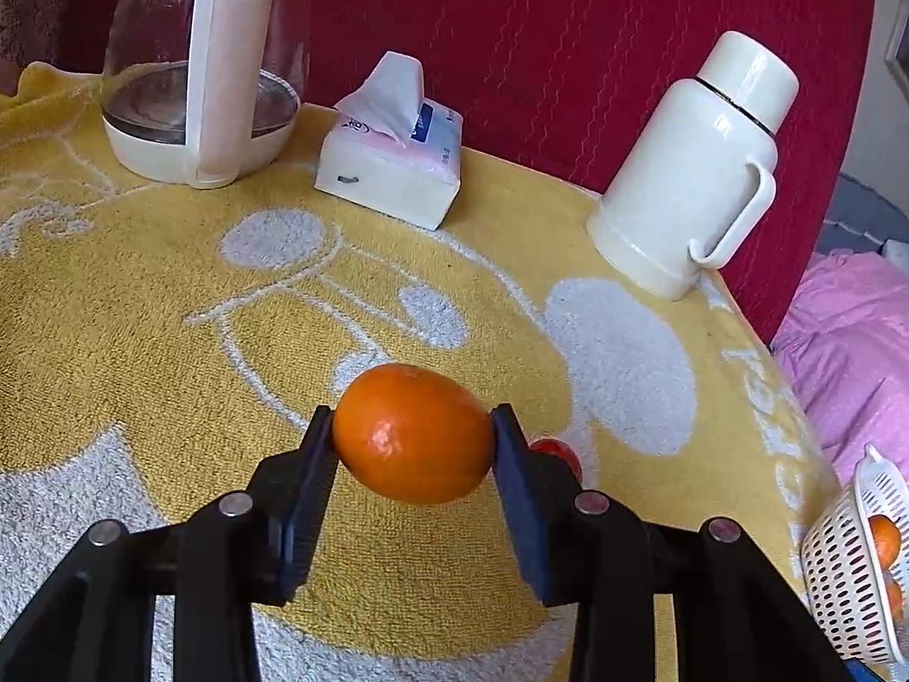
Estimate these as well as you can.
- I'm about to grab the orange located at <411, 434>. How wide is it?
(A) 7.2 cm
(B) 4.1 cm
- B
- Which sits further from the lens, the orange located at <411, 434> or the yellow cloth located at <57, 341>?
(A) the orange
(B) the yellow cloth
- B
